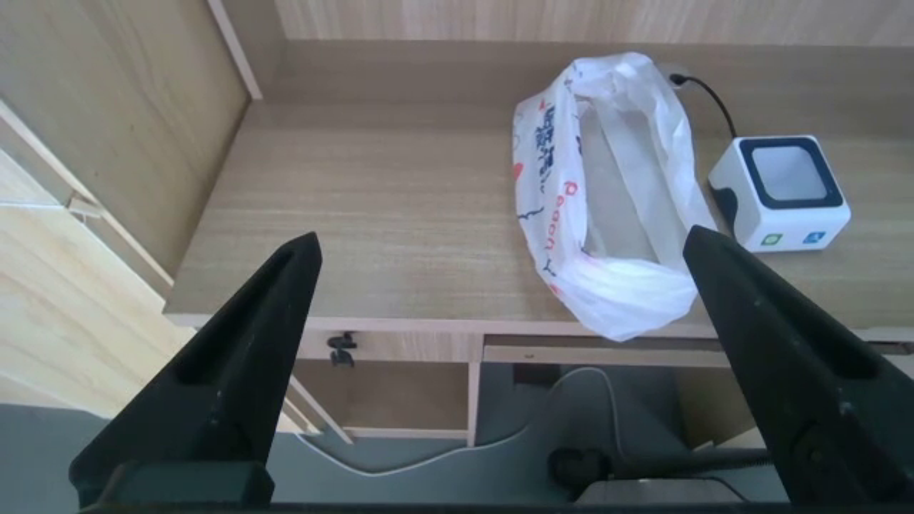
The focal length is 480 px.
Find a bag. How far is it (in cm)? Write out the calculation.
Position in the image: (610, 200)
Opposite edges: (520, 220), (693, 176)
Apparent span = √((693 - 520)² + (220 - 176)²) = 179 px
True span ≈ 18.4 cm
Depth = focal length · true span / apparent span = 480 · 18.4 / 179 = 49.3 cm
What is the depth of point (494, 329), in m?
0.451
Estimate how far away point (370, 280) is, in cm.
46.9
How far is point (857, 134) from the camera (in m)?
0.585
